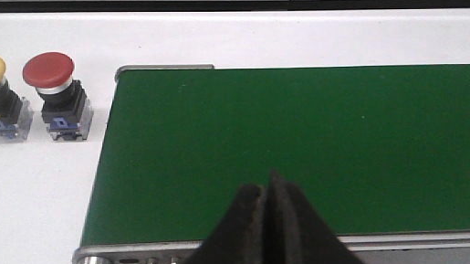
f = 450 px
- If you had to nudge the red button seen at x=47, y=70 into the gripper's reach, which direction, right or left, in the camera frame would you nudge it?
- right
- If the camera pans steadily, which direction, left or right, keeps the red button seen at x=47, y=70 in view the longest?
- left
